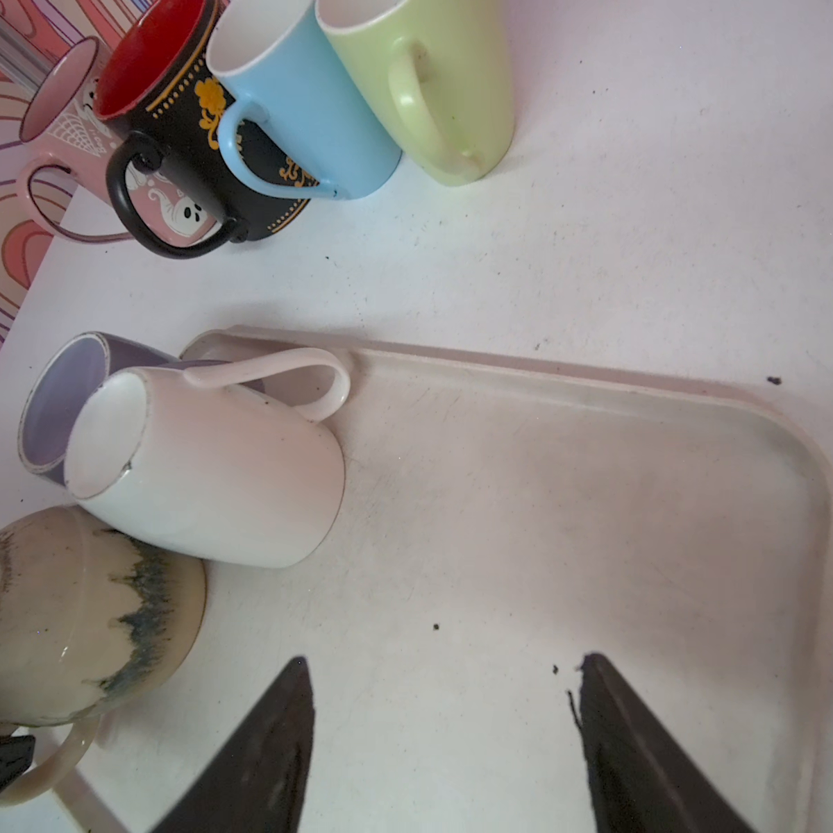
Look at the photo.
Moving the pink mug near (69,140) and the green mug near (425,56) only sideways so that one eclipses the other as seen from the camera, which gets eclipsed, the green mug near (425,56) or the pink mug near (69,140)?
The pink mug.
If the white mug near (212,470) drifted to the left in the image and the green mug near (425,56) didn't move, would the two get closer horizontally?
No.
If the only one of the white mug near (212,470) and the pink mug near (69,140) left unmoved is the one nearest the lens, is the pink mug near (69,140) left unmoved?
No.
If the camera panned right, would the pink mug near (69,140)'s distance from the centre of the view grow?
Yes.
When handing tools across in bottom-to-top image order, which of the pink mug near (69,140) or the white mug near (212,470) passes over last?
The pink mug.
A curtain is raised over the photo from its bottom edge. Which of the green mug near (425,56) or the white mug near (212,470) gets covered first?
The white mug.
